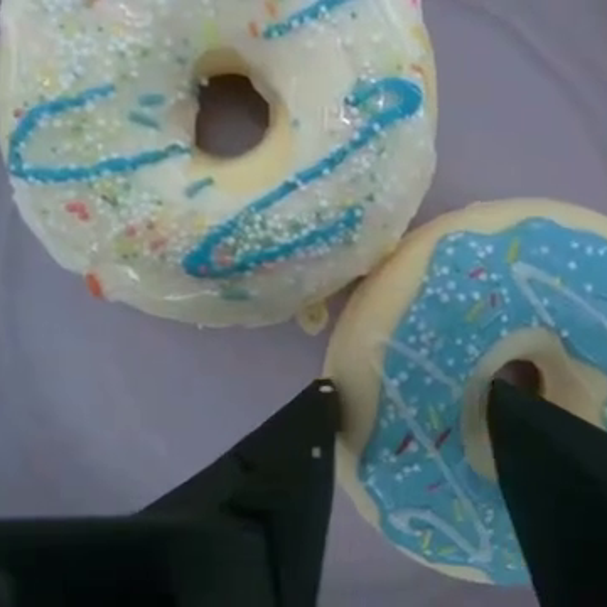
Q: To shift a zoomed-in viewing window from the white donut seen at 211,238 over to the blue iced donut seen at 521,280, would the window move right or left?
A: right
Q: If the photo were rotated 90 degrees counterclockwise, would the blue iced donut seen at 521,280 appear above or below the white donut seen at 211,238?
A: above
